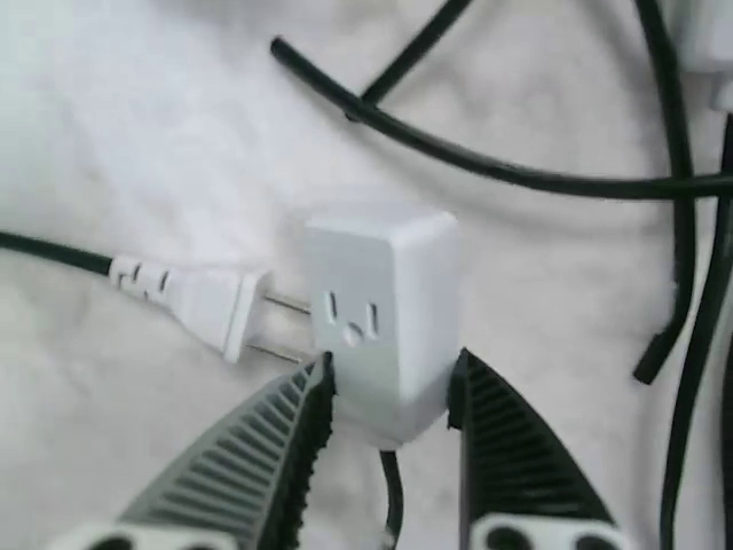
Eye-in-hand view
From the camera, how far is the white outlet socket at (384, 276)? Answer in inches. No need to be exact. Answer in JSON.

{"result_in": 4}

what is distance between the spot at (542, 118) and the white outlet socket at (384, 276)
Answer in inches. No need to be exact. Answer in JSON.

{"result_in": 2}

Checking: how far is the spot at (525, 251) from my camera right now? Answer in inches. No need to be exact. Answer in JSON.

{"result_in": 5}

How far away does the spot at (523, 159) sit from the point where this was shot? Answer in inches. No need to be exact. Answer in JSON.

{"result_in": 4}

Tell me how far into the scene the spot at (652, 344) sits, measured from the camera. Answer in inches. No need to be exact. Answer in JSON.

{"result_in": 5}

Please tell me the depth of the spot at (542, 118) as seen from the camera. Answer in inches. No need to be exact. Answer in JSON.

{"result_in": 4}

How far away from the viewer does the spot at (470, 95) sit? Answer in inches. No need to be exact. Answer in JSON.

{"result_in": 4}

I'd like to know the distance between the spot at (474, 222) and the spot at (702, 219). Answer in inches. No need to be exact. Answer in JSON.

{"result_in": 2}

